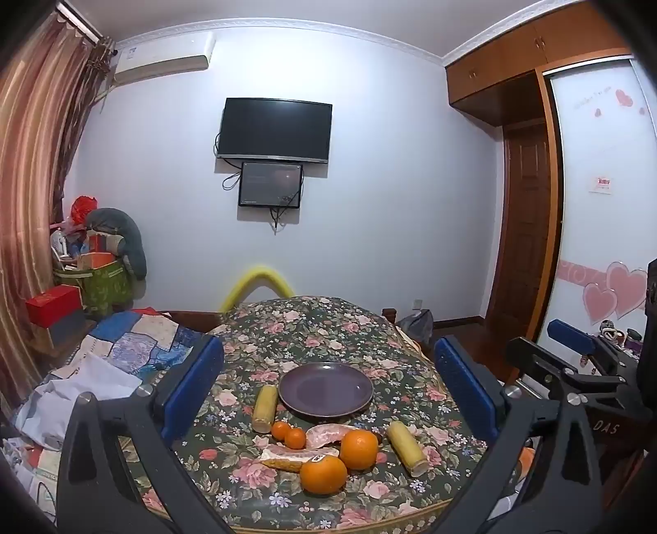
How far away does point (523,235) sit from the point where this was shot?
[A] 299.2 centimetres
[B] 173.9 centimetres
[B] 173.9 centimetres

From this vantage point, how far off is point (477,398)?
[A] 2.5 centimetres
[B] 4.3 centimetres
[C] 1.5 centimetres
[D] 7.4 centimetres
[D] 7.4 centimetres

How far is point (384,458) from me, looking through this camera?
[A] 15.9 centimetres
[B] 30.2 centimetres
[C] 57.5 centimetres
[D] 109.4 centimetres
[B] 30.2 centimetres

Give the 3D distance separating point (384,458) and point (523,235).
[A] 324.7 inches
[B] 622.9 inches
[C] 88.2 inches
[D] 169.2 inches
[C] 88.2 inches

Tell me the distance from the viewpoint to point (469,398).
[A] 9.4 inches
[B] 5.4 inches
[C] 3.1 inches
[C] 3.1 inches

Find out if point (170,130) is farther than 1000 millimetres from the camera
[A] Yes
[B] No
[A] Yes

